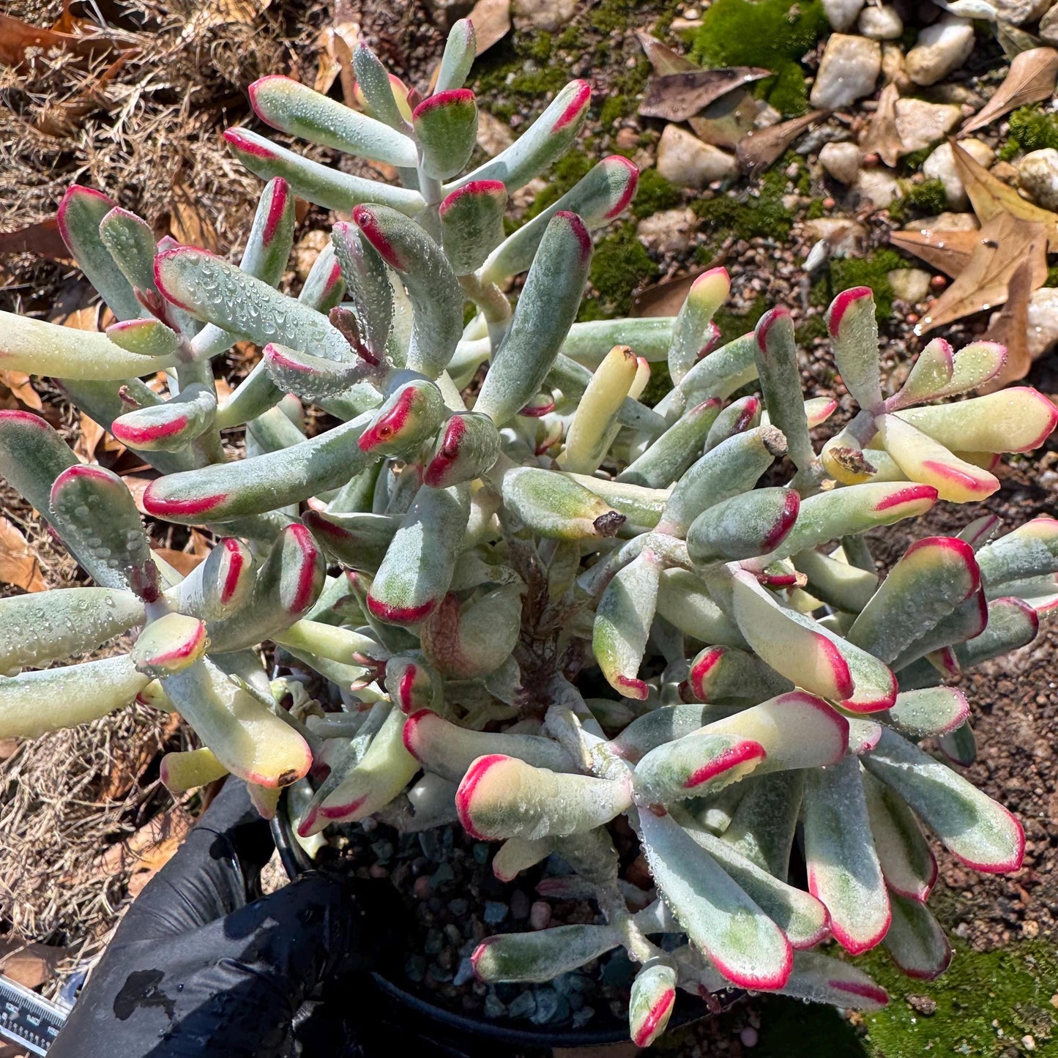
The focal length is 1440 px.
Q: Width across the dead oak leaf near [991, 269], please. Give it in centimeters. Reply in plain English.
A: The estimated width of the dead oak leaf near [991, 269] is 2.9 cm.
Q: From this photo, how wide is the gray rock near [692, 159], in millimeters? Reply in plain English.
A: The true width of the gray rock near [692, 159] is 19 mm.
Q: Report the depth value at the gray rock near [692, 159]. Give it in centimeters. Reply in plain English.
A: The estimated depth of the gray rock near [692, 159] from the camera is 55.8 cm.
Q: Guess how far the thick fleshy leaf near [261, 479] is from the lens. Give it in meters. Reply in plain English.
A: Relative to the camera, the thick fleshy leaf near [261, 479] sits at a depth of 0.349 m.
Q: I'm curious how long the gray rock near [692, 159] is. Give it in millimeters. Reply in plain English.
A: From one end to the other, the gray rock near [692, 159] is roughly 32 mm.
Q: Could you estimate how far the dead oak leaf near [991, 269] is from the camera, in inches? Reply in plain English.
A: Along the camera's viewing axis, the dead oak leaf near [991, 269] is 20.6 in out.
